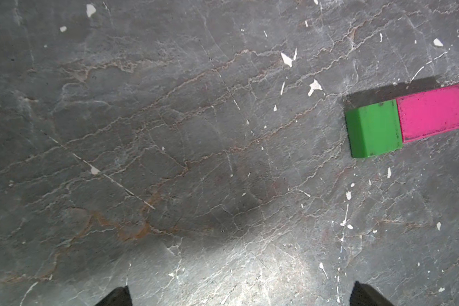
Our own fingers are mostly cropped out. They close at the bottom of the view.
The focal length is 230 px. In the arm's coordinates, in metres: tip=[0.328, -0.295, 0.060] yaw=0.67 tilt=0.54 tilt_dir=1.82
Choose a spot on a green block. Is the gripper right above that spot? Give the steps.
Green block: at (374, 122)
Going straight down, the gripper lands at: (223, 262)
Error right in the image ≈ 0.093 m
Error up in the image ≈ 0.080 m
Image right, in the arm's axes = (cos(yaw), sin(yaw)) = (cos(0.67), sin(0.67)) = (0.784, 0.621)
Image up, in the arm's axes = (-sin(yaw), cos(yaw)) = (-0.621, 0.784)
Move = error right * image right + error up * image up = 0.093 * (0.784, 0.621) + 0.080 * (-0.621, 0.784) = (0.023, 0.120) m
Target = tip + move = (0.328, -0.295) + (0.023, 0.120) = (0.351, -0.175) m
Distance to move = sqrt(0.023^2 + 0.120^2) = 0.122 m
Lined up (within 0.02 m)? 0.122 >= 0.02, so no
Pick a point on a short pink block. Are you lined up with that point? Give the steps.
Short pink block: at (433, 113)
Going straight down, the gripper lands at: (223, 262)
Error right in the image ≈ 0.141 m
Error up in the image ≈ 0.089 m
Image right, in the arm's axes = (cos(yaw), sin(yaw)) = (cos(0.67), sin(0.67)) = (0.784, 0.621)
Image up, in the arm's axes = (-sin(yaw), cos(yaw)) = (-0.621, 0.784)
Move = error right * image right + error up * image up = 0.141 * (0.784, 0.621) + 0.089 * (-0.621, 0.784) = (0.055, 0.157) m
Target = tip + move = (0.328, -0.295) + (0.055, 0.157) = (0.383, -0.138) m
Distance to move = sqrt(0.055^2 + 0.157^2) = 0.166 m
Lined up (within 0.02 m)? 0.166 >= 0.02, so no
